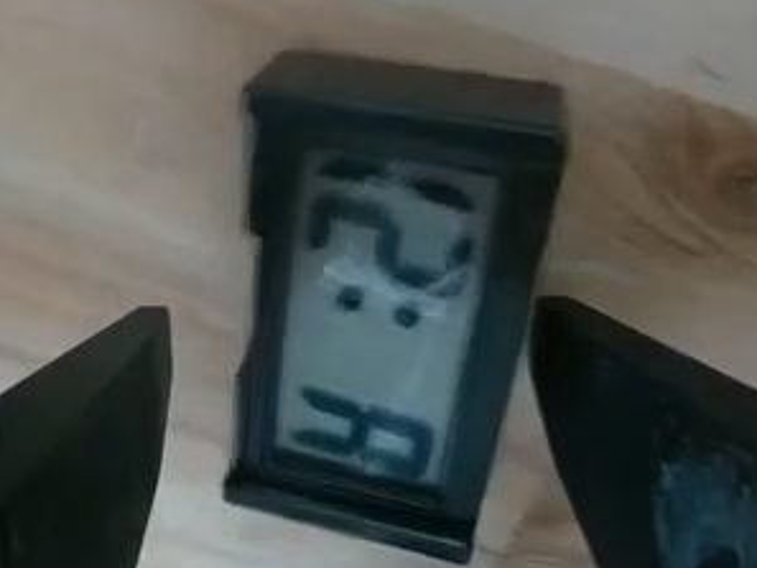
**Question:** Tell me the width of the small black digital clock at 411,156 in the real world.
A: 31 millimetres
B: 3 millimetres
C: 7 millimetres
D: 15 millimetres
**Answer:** A

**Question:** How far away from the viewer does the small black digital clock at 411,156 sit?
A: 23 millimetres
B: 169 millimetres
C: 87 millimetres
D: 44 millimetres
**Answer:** C

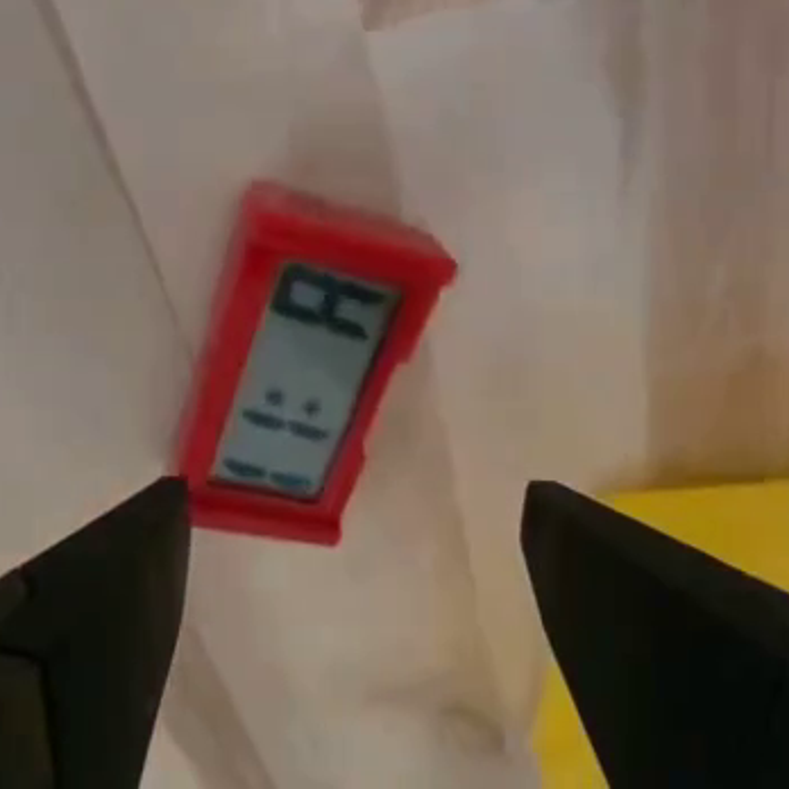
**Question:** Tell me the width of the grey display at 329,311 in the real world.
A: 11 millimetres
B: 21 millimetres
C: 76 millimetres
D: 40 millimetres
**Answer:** B

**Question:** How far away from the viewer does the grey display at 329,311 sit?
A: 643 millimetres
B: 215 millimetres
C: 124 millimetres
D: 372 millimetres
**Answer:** C

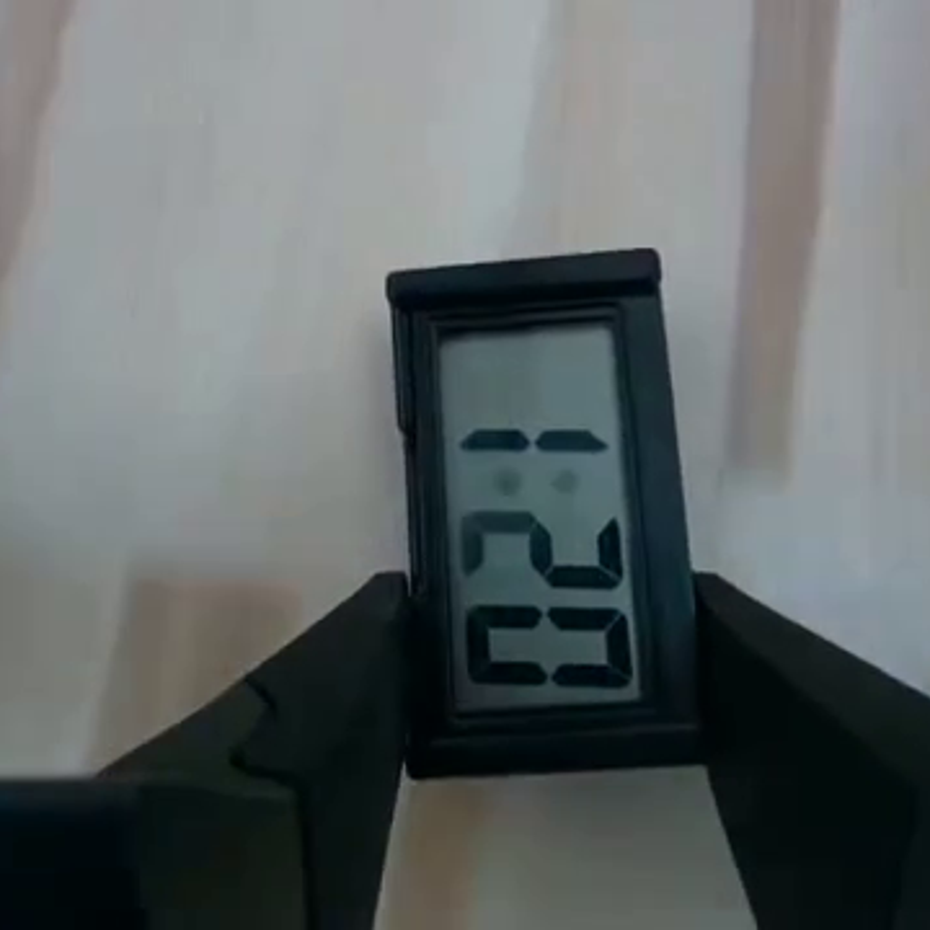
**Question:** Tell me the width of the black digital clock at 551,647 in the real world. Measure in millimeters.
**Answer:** 31 millimetres

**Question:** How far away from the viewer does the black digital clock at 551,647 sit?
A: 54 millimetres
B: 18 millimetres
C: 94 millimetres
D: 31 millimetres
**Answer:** C

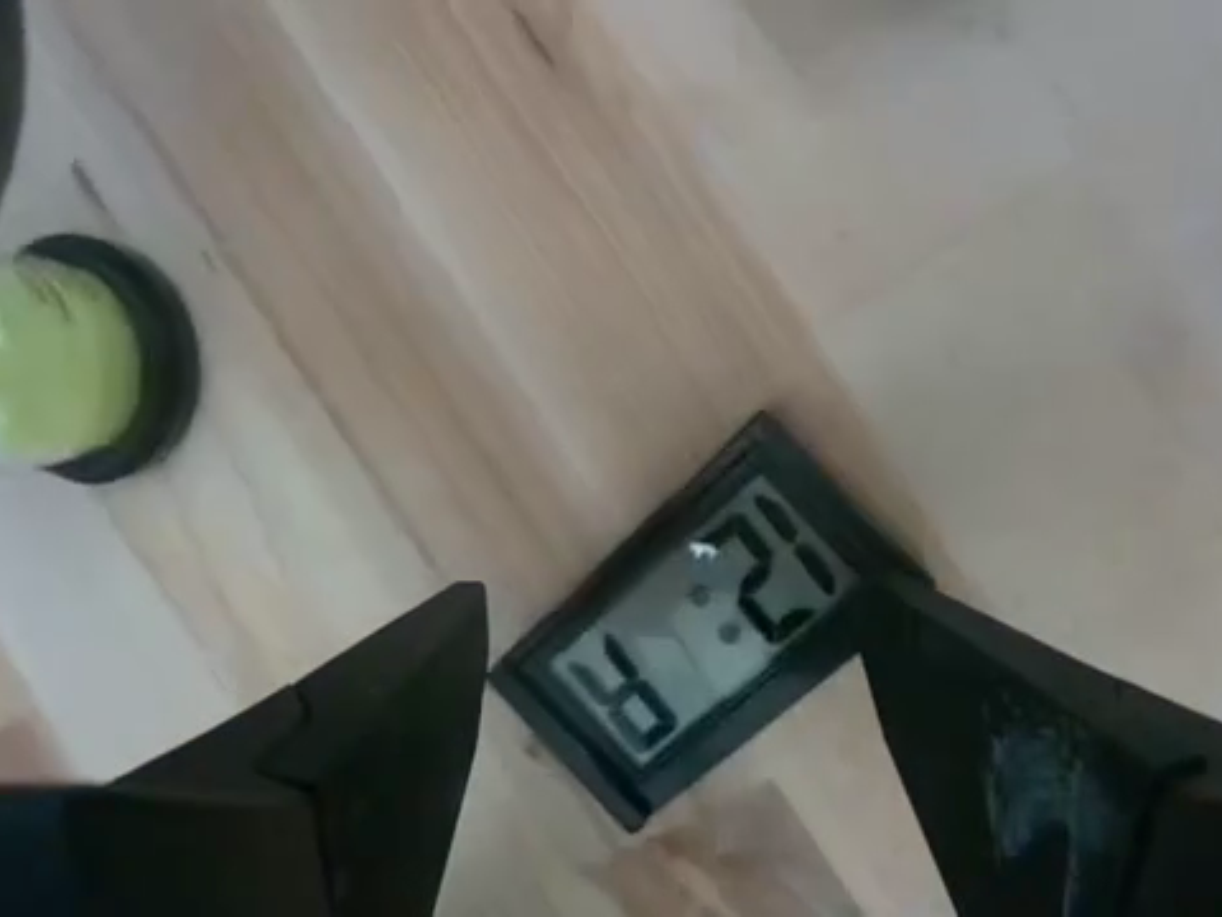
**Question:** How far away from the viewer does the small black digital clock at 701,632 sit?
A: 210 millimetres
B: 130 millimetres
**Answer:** B

